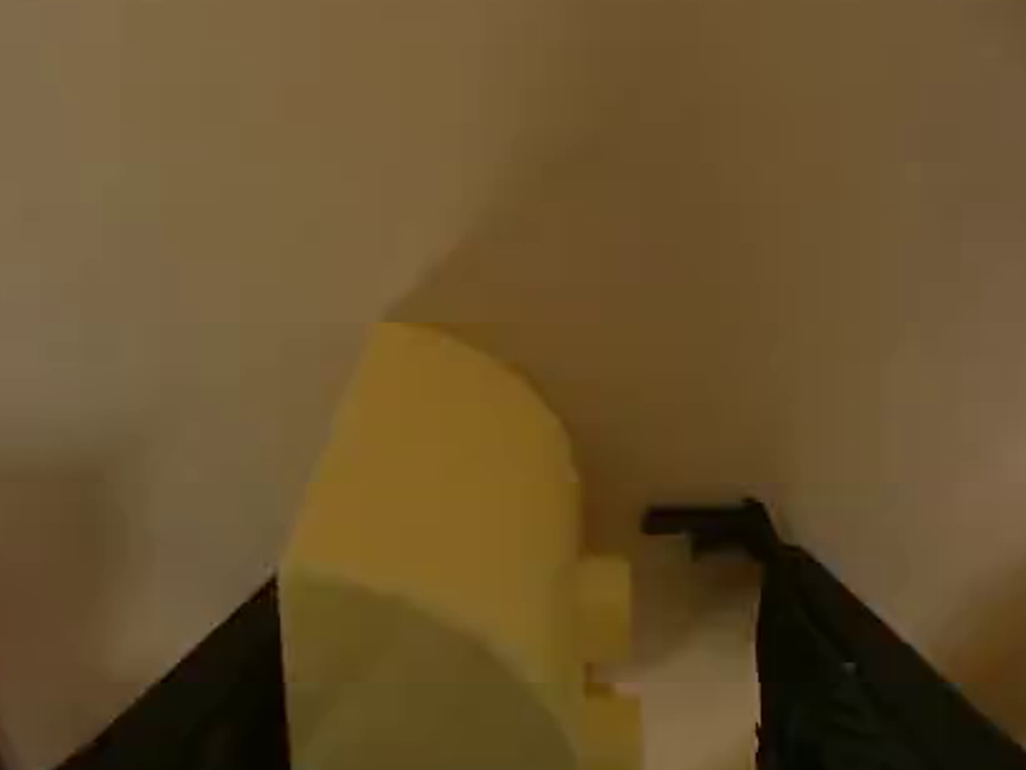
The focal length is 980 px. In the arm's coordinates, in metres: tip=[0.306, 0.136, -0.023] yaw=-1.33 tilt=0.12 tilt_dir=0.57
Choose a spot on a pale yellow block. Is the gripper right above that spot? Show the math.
Pale yellow block: at (434, 581)
Spot straight below the gripper: (547, 588)
Error right in the picture ≈ -0.005 m
Error up in the picture ≈ 0.024 m
Picture right, in the arm's axes = (cos(yaw), sin(yaw)) = (cos(-1.33), sin(-1.33)) = (0.238, -0.971)
Picture up, in the arm's axes = (-sin(yaw), cos(yaw)) = (0.971, 0.238)
Move = error right * picture right + error up * picture up = -0.005 * (0.238, -0.971) + 0.024 * (0.971, 0.238) = (0.022, 0.011) m
Goal = tip + move = (0.306, 0.136) + (0.022, 0.011) = (0.328, 0.147) m
Distance to move = sqrt(0.022^2 + 0.011^2) = 0.025 m
Lined up (within 0.02 m)? 0.025 >= 0.02, so no
